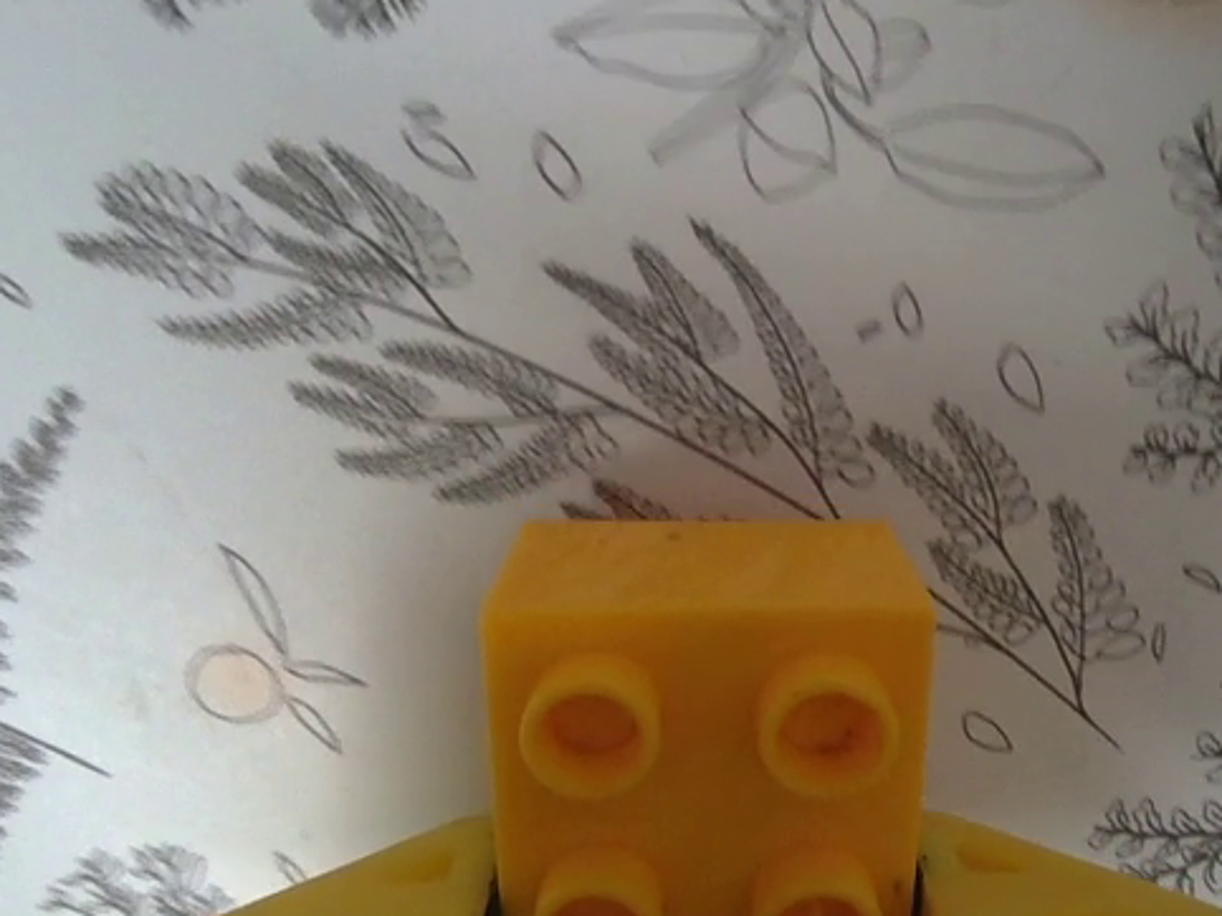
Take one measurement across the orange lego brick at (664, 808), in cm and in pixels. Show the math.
Physical span ≈ 3.2 cm
Edges: (494, 808), (917, 808)
Apparent span = 917 − 494 = 423 px
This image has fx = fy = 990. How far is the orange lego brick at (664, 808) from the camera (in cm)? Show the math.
Distance = focal length × physical span ÷ apparent span = 990 × 3.2 ÷ 423 = 7.5 cm
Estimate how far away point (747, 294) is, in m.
0.091
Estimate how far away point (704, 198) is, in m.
0.089
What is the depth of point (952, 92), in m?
0.088
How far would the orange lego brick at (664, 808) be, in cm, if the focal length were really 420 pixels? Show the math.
Distance = focal length × physical span ÷ apparent span = 420 × 3.2 ÷ 423 = 3.2 cm
